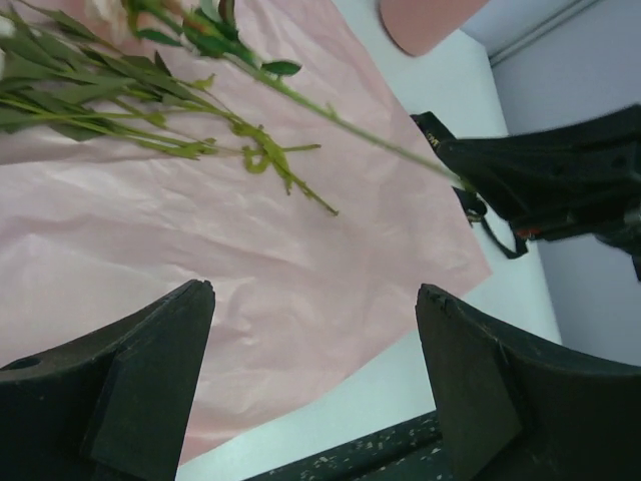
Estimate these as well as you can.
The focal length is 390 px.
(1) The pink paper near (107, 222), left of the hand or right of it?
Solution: Left, that's it.
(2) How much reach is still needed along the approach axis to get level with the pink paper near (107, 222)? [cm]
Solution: 12.1 centimetres.
